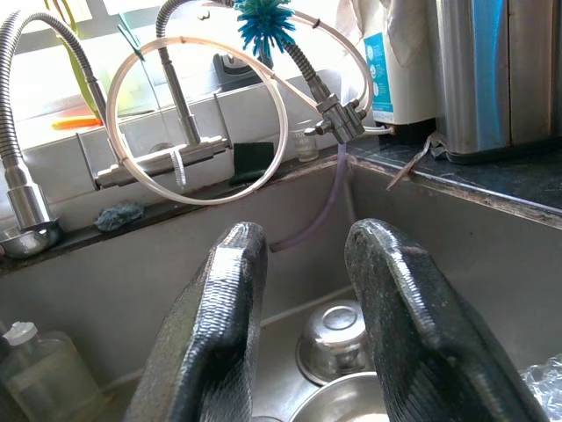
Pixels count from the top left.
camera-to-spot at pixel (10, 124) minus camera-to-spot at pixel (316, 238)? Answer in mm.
-270 mm.

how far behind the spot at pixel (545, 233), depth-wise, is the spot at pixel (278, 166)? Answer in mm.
285 mm.

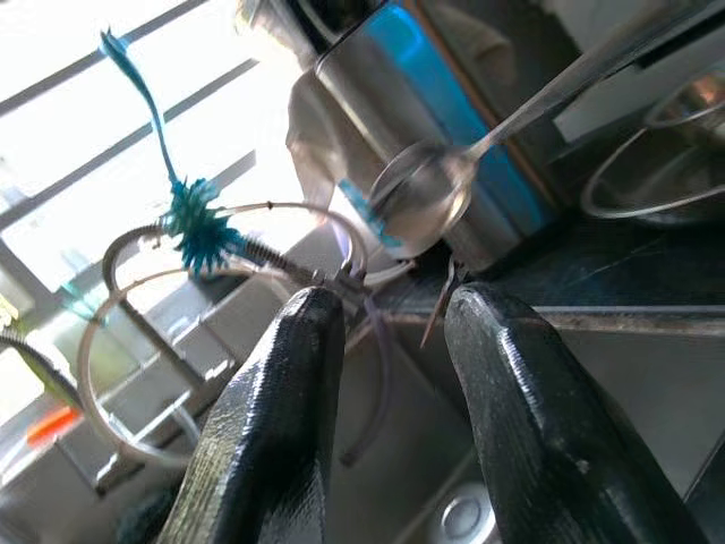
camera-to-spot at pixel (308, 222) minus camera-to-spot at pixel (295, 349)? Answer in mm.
545 mm.

